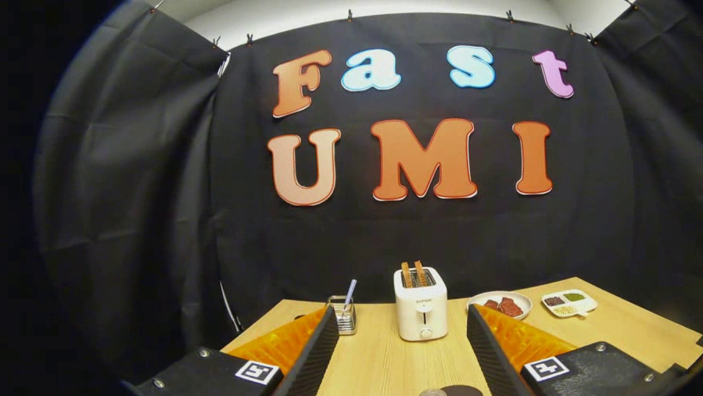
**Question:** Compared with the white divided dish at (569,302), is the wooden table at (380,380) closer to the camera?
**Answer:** Yes

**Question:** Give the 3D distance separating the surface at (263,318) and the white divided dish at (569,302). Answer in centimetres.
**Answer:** Approximately 91.2 cm

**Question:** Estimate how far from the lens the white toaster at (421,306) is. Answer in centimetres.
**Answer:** Approximately 47.9 cm

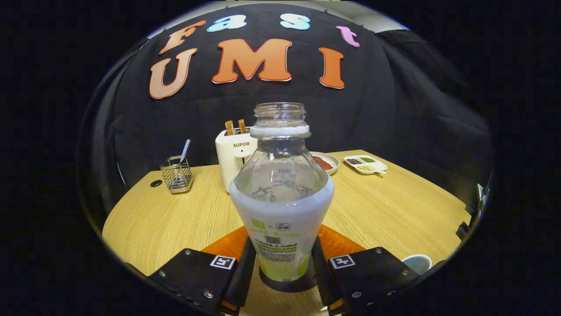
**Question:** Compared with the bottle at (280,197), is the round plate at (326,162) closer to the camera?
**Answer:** No

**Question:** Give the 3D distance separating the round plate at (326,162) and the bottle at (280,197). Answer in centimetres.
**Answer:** Approximately 45.6 cm

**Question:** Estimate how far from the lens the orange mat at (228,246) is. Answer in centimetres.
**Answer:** Approximately 9.0 cm

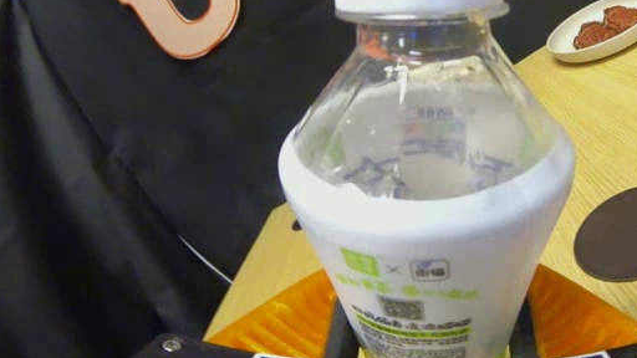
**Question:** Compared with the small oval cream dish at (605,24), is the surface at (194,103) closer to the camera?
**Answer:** No

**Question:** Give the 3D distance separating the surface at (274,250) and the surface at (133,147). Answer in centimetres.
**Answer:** Approximately 51.4 cm

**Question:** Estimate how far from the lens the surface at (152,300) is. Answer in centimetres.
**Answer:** Approximately 88.9 cm

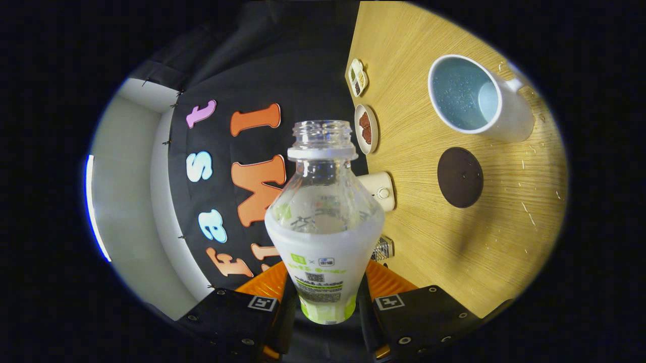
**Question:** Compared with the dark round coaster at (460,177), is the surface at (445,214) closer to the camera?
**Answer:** No

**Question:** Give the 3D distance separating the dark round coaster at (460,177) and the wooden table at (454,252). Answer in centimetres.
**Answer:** Approximately 14.6 cm

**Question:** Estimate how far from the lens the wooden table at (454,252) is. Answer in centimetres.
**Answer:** Approximately 19.8 cm

